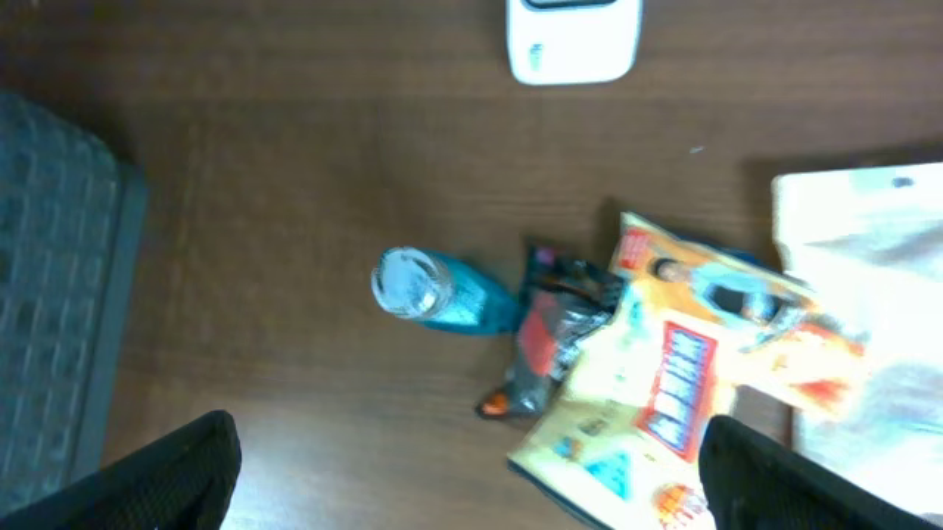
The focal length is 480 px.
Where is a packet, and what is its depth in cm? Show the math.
Location: (570, 292)
Endpoints: (527, 415), (578, 261)
Size in pixels = sqrt((578 - 527)^2 + (415 - 261)^2) = 162 px
True size: about 11.9 cm
Distance = focal length * true size / size in pixels = 480 * 11.9 / 162 = 35.3 cm
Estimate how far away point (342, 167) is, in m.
0.425
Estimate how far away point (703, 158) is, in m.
0.363
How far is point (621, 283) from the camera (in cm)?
33.8
